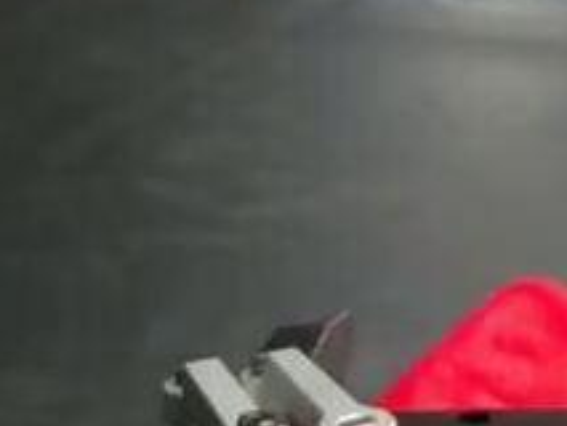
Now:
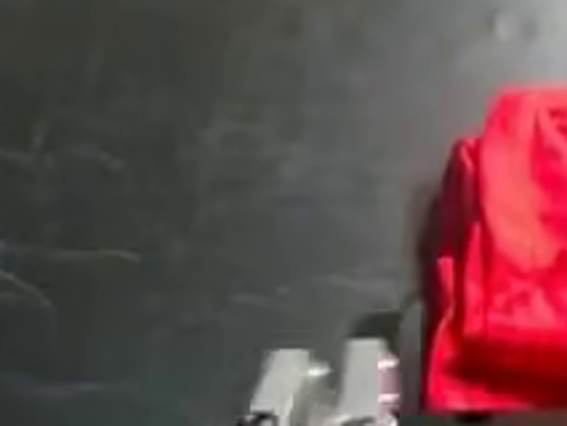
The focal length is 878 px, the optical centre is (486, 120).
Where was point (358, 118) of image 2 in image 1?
out of view
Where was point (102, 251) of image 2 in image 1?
out of view
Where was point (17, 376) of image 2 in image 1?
out of view
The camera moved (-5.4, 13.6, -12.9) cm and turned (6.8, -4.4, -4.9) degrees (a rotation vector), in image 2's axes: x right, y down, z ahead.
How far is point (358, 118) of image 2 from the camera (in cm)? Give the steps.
In image 1: out of view, so can't triangulate
Estimated depth ≈ 30.4 cm
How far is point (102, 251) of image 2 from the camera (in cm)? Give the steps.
In image 1: out of view, so can't triangulate
Estimated depth ≈ 22.9 cm
